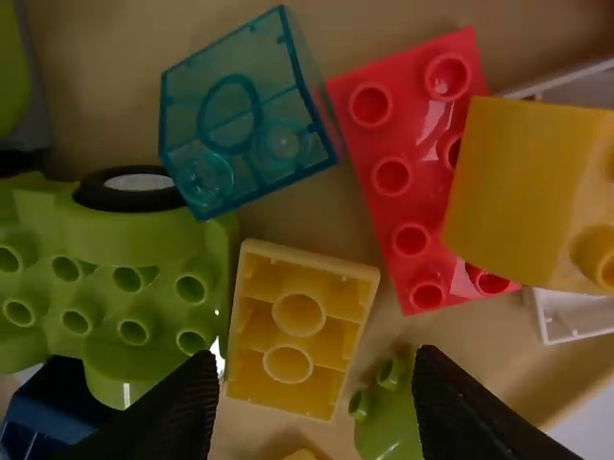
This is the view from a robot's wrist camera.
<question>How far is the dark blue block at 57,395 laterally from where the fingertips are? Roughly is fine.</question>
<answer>Left: 3 inches.</answer>
